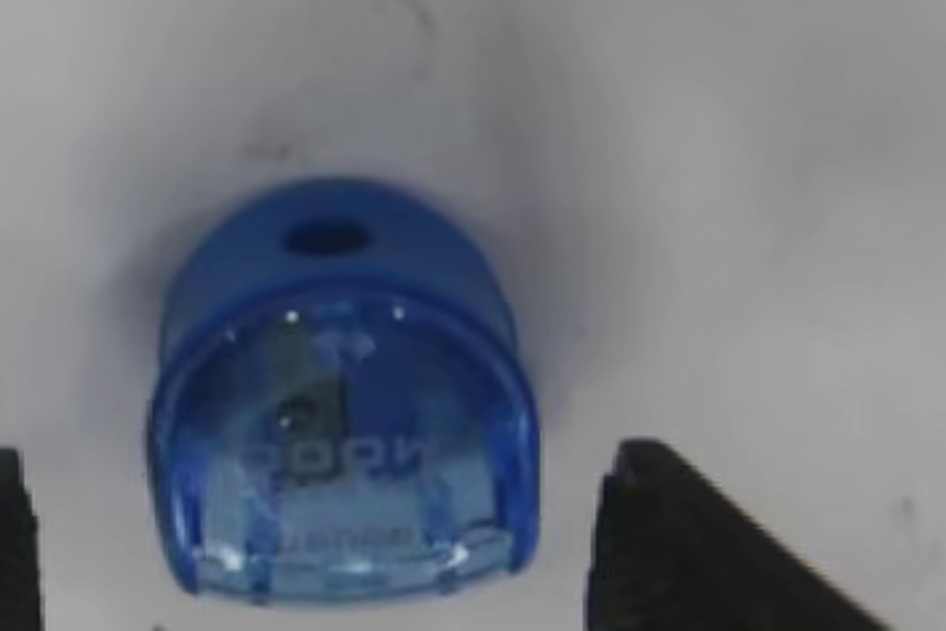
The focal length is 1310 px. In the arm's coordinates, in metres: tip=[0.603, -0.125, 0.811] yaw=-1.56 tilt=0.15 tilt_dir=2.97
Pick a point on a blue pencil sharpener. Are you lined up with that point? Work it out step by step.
Blue pencil sharpener: at (346, 394)
Where the gripper would land: (308, 483)
Error right in the image ~ 0.004 m
Error up in the image ~ 0.012 m
Image right, in the arm's axes = (cos(yaw), sin(yaw)) = (cos(-1.56), sin(-1.56)) = (0.011, -1.000)
Image up, in the arm's axes = (-sin(yaw), cos(yaw)) = (1.000, 0.011)
Move = error right * image right + error up * image up = 0.004 * (0.011, -1.000) + 0.012 * (1.000, 0.011) = (0.012, -0.004) m
New position = tip + move = (0.603, -0.125) + (0.012, -0.004) = (0.615, -0.129) m
Length of the move = sqrt(0.012**2 + (-0.004)**2) = 0.013 m
Lined up (within 0.02 m)? 0.013 < 0.02, so yes
